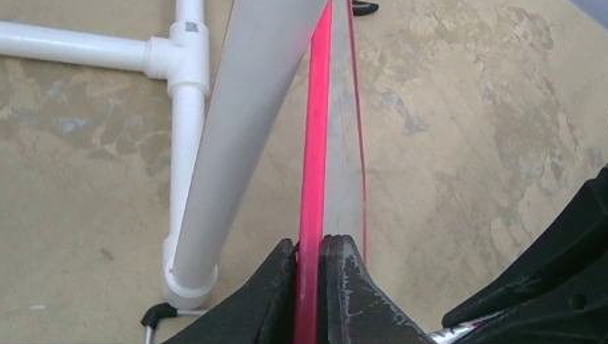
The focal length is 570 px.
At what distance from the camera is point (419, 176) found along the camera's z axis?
0.529 metres

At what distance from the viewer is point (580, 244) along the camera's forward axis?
27.2 centimetres

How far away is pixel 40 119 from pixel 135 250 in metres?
0.125

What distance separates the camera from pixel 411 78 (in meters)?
0.583

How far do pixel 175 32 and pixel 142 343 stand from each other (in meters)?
0.247

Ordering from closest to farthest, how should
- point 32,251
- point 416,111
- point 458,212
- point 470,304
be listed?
point 470,304 < point 32,251 < point 458,212 < point 416,111

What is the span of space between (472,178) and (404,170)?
0.074m

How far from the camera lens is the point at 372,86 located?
0.562m

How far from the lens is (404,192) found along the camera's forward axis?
51.7 centimetres

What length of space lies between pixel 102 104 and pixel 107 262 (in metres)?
0.129

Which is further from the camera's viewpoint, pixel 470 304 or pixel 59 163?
pixel 59 163

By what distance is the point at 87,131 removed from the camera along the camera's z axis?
453 mm

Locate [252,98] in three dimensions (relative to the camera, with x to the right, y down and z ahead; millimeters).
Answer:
(-18, -26, 205)

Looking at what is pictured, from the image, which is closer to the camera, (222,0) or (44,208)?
(44,208)

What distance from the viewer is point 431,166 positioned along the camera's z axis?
54.0 cm

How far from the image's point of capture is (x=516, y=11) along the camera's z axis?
689mm

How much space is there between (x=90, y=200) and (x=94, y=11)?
0.178 metres

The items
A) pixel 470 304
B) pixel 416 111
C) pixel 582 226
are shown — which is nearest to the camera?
pixel 582 226

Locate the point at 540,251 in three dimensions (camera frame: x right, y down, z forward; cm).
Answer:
(12.2, 4.1, 28.8)

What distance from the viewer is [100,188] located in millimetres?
437

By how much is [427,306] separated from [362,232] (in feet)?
0.266

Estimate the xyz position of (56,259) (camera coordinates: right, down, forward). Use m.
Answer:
(-0.168, 0.059, 0.405)

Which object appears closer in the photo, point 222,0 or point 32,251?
point 32,251
